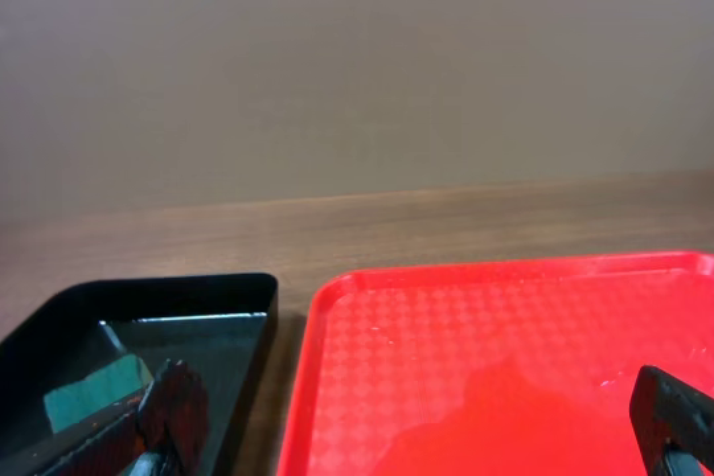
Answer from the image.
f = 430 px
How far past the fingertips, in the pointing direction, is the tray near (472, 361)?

18.1cm

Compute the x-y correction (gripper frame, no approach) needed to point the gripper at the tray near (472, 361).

right: 4.1cm; down: 15.4cm

